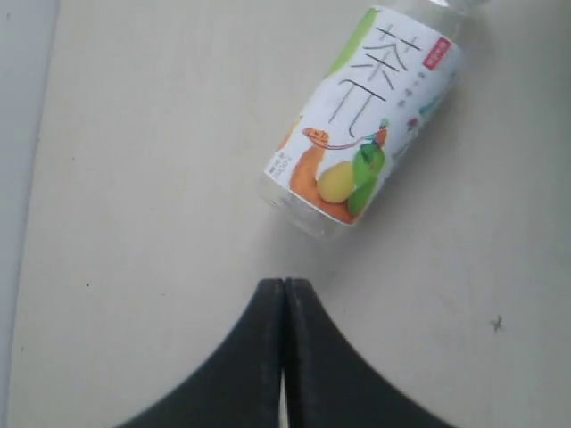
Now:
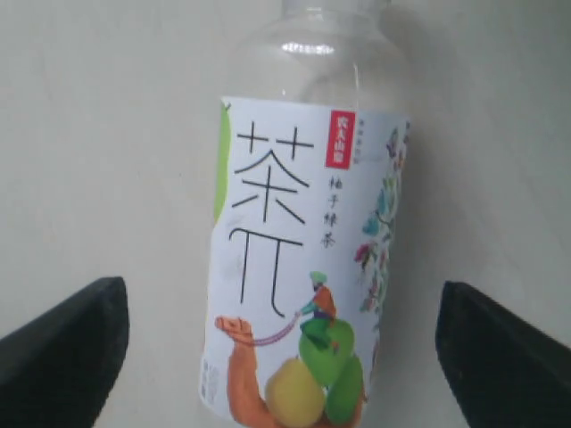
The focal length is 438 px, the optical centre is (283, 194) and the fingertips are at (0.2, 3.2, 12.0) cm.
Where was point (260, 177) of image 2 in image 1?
[378, 56]
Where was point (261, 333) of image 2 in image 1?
[333, 143]
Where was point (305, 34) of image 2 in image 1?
out of view
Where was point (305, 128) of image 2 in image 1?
[421, 39]
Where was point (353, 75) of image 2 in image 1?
[454, 27]
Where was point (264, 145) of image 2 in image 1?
[391, 39]
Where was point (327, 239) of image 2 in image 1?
[400, 103]
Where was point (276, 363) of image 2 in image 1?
[334, 161]
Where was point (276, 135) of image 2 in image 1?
[402, 36]
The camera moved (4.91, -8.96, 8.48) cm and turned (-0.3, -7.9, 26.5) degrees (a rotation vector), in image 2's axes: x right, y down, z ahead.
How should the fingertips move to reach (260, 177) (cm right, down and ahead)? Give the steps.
Match in image 1: (378, 56)
Lens distortion: small
Without the rotation = (378, 56) rotated by (0.3, 7.9, -26.5) degrees = (366, 7)
Shift in y = 7 - 177 = -170 px
Pixels from centre = 7 - 194 = -187 px
Depth = (focal length × move down - pixels from centre × move ahead) / shift = (438 × (-8.96) - (-187) × 8.48) / (-170) = (-3924.48 - (-1585.76)) / (-170) = -2338.72 / (-170) = 13.8 cm
Right of the camera = (x - centre x) × depth / focal length = (260 - 283) × 13.8 / 438 = -0.7 cm
Down from the camera = (y - centre y) × depth / focal length = (177 - 194) × 13.8 / 438 = -0.5 cm
Offset = (right, down, depth) - fingertips = (-0.7, -0.5, 13.8) - (0.2, 3.2, 12.0) = (-0.9, -3.7, 1.8) cm
Between the fingers? no
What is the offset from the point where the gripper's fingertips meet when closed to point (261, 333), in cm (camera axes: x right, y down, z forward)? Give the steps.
Match in image 1: (333, 143)
Lens distortion: small
Without the rotation = (333, 143) rotated by (0.3, 7.9, -26.5) degrees = (364, 108)
Shift in y = 108 - 333 = -225 px
Pixels from centre = 108 - 194 = -86 px
Depth = (focal length × move down - pixels from centre × move ahead) / shift = (438 × (-8.96) - (-86) × 8.48) / (-225) = (-3924.48 - (-729.28)) / (-225) = -3195.2 / (-225) = 14.2 cm
Right of the camera = (x - centre x) × depth / focal length = (261 - 283) × 14.2 / 438 = -0.7 cm
Down from the camera = (y - centre y) × depth / focal length = (333 - 194) × 14.2 / 438 = 4.5 cm
Offset = (right, down, depth) - fingertips = (-0.7, 4.5, 14.2) - (0.2, 3.2, 12.0) = (-0.9, 1.3, 2.2) cm
Between the fingers? no
